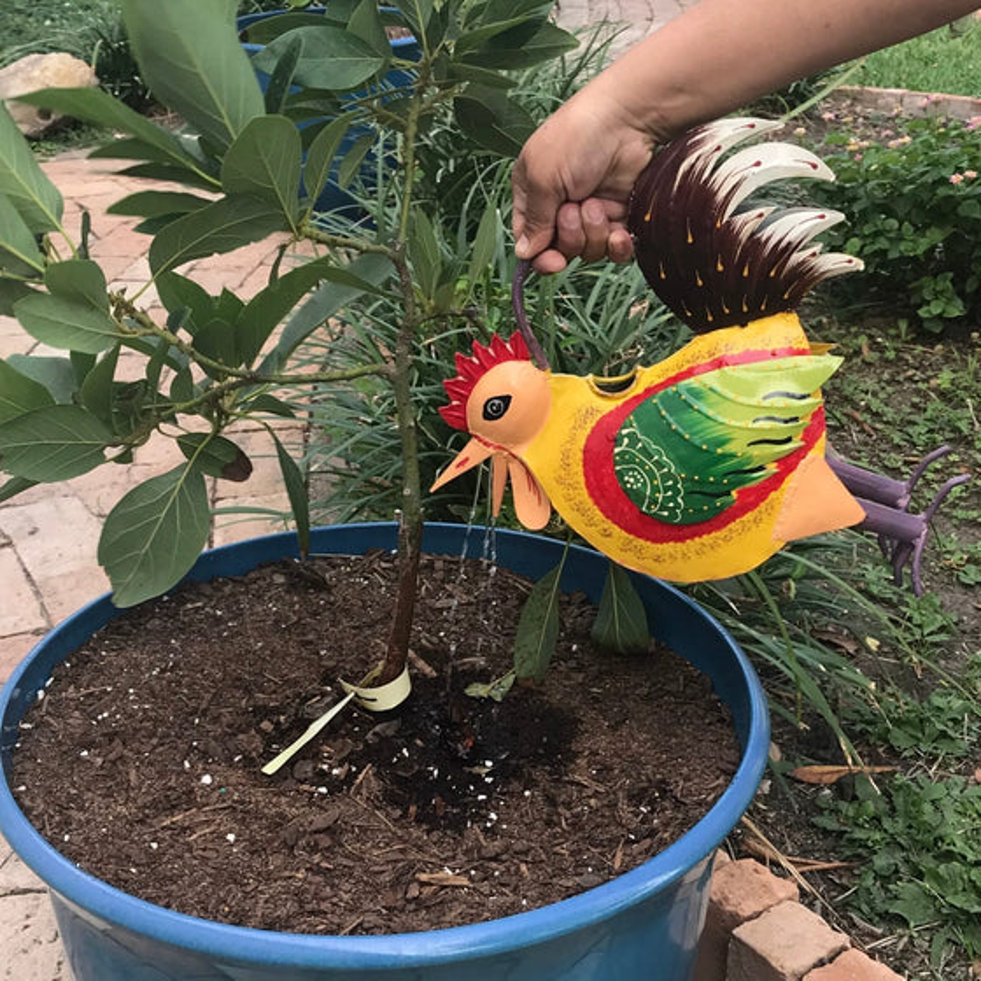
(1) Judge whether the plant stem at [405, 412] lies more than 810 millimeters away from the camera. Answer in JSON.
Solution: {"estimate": true}
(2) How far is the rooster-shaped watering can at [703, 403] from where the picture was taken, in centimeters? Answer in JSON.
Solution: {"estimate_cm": 108.9}
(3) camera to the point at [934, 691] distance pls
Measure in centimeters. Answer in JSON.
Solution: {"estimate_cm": 166.4}
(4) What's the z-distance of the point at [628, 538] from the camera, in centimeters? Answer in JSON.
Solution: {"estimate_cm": 114.4}
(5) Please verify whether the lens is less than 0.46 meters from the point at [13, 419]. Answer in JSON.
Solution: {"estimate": false}
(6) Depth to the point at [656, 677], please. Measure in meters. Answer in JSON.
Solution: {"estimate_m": 1.319}
